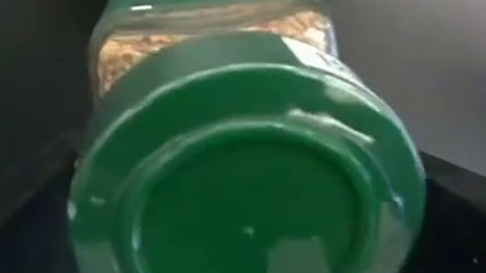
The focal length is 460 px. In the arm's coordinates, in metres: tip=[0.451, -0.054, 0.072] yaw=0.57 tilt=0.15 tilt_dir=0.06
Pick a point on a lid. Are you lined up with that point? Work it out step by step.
Lid: pixel (247, 192)
Spot straight below the gripper: (221, 156)
Offset right in the image ≈ -0.006 m, after correcting for the viewing angle (in raw pixels, the point is right of the landing spot)
Offset up in the image ≈ 0.020 m, after correcting for the viewing angle (in raw pixels, the point is below the landing spot)
Image right, in the arm's axes = (cos(yaw), sin(yaw)) = (cos(0.57), sin(0.57)) = (0.842, 0.540)
Image up, in the arm's axes = (-sin(yaw), cos(yaw)) = (-0.540, 0.842)
Move = offset right × image right + offset up × image up = -0.006 × (0.842, 0.540) + 0.020 × (-0.540, 0.842) = (-0.016, 0.014) m
Goal = tip + move = (0.451, -0.054) + (-0.016, 0.014) = (0.435, -0.040) m
Distance to move = √((-0.016)² + 0.014²) = 0.021 m
Lined up (within 0.02 m)? 0.021 ≥ 0.02, so no
